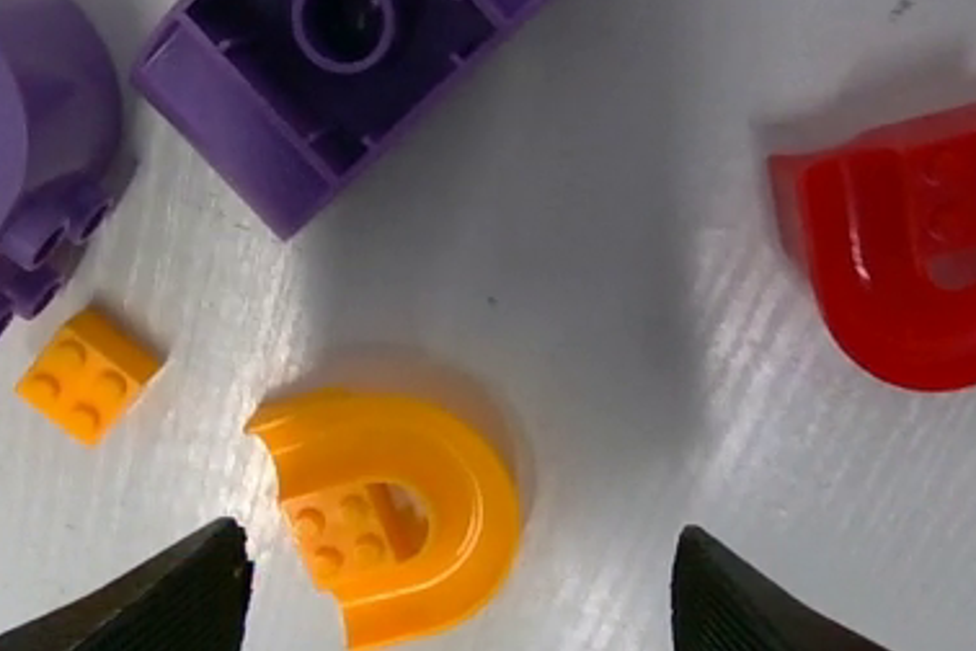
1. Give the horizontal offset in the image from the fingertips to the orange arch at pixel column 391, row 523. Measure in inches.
Left: 0.5 inches
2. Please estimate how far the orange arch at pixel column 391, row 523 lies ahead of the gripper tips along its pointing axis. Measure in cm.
About 1.8 centimetres
